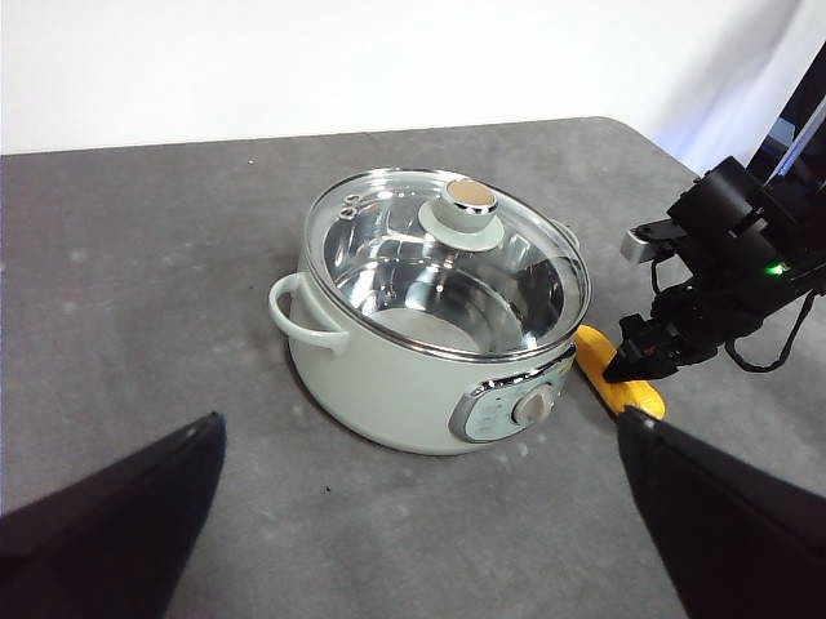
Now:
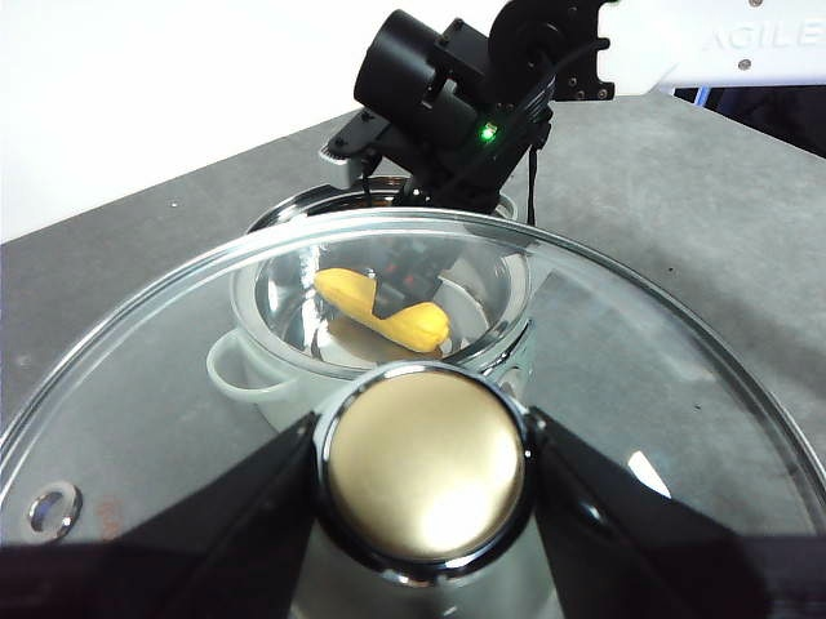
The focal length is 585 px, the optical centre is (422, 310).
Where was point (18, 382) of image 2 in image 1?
[68, 274]
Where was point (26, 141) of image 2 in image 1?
[139, 60]
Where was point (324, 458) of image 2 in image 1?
moved
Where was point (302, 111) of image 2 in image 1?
[389, 114]
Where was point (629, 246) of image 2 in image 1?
hidden
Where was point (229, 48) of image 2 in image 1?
[345, 36]
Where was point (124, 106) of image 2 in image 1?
[236, 58]
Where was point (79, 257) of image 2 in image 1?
[151, 181]
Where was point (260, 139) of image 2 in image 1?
[343, 128]
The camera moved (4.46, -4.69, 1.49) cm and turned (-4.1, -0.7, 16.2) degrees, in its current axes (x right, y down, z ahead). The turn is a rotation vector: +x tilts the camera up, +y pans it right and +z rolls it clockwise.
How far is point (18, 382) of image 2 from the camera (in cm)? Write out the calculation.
Match in image 1: (68, 274)
Lens distortion: small
Without the rotation = (68, 274) rotated by (4.1, 0.7, -16.2) degrees = (75, 332)
Disparity in x = 75 − 18 = 57 px
Pixels from centre = 75 − 422 = -347 px
Depth = (focal length × move right − pixels from centre × move ahead) ÷ disparity = (585 × 4.46 − (-347) × 1.49) ÷ 57 = (2609.1 − (-517.03)) ÷ 57 = 3126.13 ÷ 57 = 54.8 cm
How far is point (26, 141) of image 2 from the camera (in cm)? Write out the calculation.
Match in image 1: (139, 60)
Lens distortion: small
Without the rotation = (139, 60) rotated by (4.1, 0.7, -16.2) degrees = (74, 103)
Disparity in x = 74 − 26 = 48 px
Pixels from centre = 74 − 422 = -348 px
Depth = (focal length × move right − pixels from centre × move ahead) ÷ disparity = (585 × 4.46 − (-348) × 1.49) ÷ 48 = (2609.1 − (-518.52)) ÷ 48 = 3127.62 ÷ 48 = 65.2 cm
